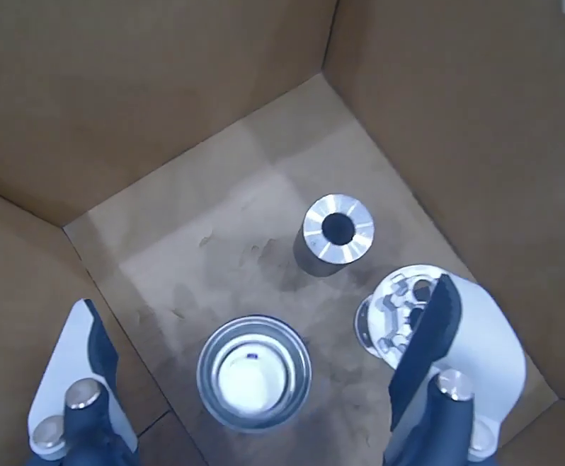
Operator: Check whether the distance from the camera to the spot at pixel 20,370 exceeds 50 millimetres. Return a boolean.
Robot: True
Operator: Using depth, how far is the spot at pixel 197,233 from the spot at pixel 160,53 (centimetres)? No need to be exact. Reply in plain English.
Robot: Straight-line distance, the spot at pixel 197,233 to the spot at pixel 160,53: 11 centimetres.
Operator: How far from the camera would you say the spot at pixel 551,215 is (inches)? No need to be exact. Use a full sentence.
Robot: The z-distance from the camera to the spot at pixel 551,215 is 6 inches.
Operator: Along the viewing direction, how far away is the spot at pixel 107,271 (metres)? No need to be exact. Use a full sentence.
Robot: In this image, the depth of the spot at pixel 107,271 is roughly 0.22 metres.
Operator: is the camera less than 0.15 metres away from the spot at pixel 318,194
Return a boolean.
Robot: False
